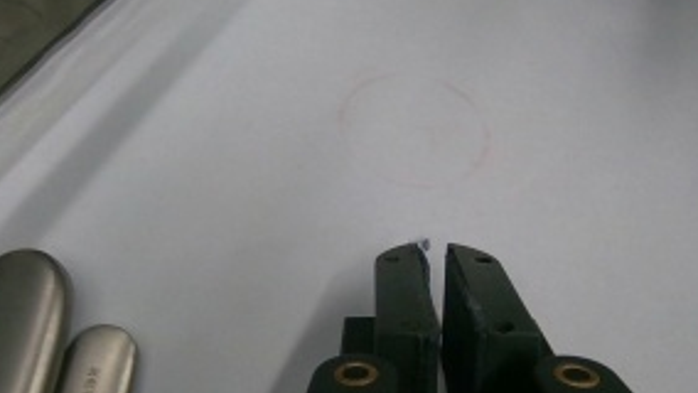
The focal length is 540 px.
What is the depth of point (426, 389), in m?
0.076
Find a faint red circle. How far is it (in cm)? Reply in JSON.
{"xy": [414, 131], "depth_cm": 14.1}
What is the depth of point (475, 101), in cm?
14.9
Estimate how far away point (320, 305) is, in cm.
11.3
